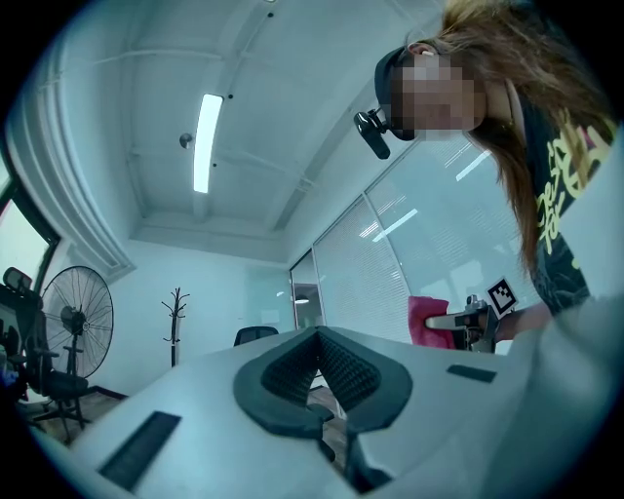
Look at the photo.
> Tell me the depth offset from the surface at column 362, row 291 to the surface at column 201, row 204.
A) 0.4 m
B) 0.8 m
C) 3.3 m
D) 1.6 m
B
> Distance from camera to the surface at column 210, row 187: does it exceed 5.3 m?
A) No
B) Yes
A
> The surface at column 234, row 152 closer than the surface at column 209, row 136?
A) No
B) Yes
A
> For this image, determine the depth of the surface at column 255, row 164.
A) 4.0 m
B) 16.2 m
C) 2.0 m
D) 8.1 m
C
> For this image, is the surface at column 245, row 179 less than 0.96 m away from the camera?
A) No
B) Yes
A
